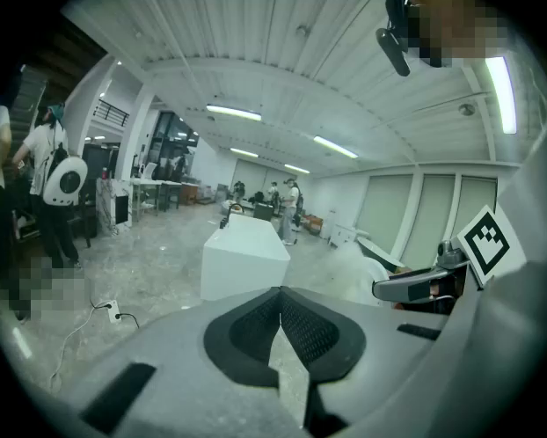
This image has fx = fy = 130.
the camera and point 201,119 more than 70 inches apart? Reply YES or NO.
YES
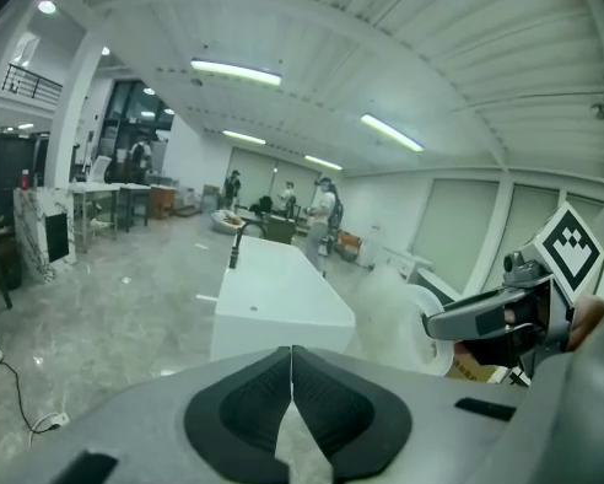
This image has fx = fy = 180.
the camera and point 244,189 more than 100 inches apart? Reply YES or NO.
YES
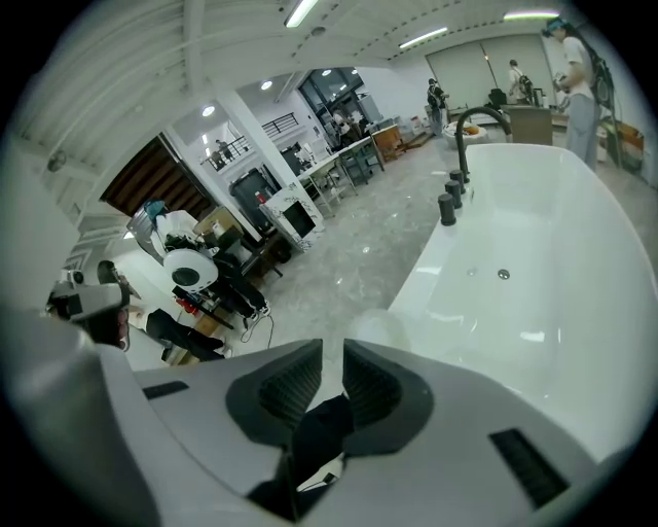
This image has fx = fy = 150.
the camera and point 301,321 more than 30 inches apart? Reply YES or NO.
YES
